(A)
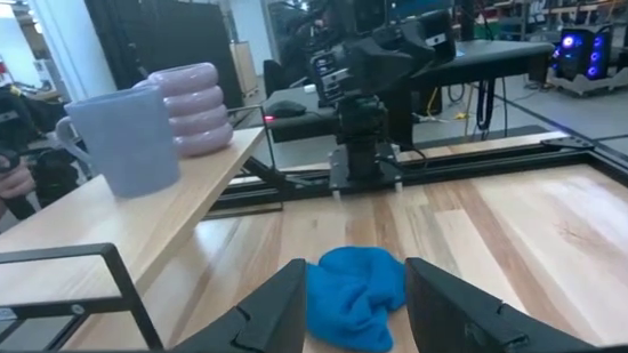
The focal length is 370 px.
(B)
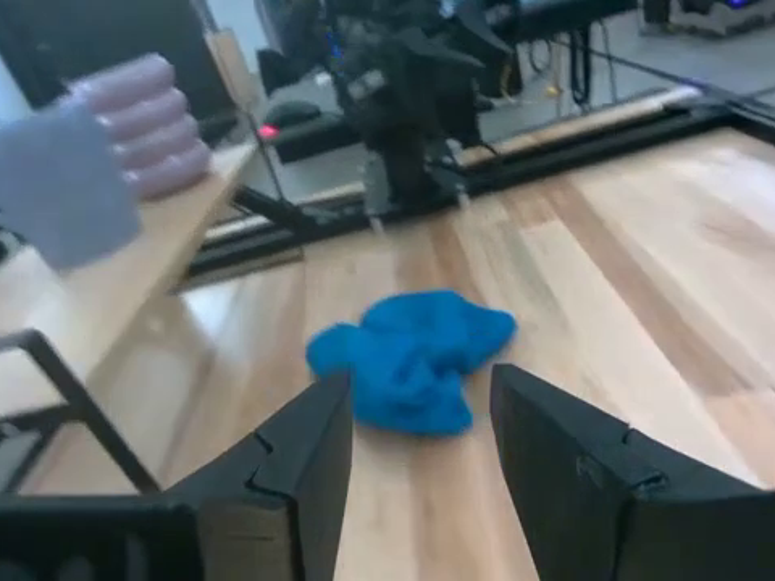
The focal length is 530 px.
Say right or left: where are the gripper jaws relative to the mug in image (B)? Right.
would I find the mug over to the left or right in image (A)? Left.
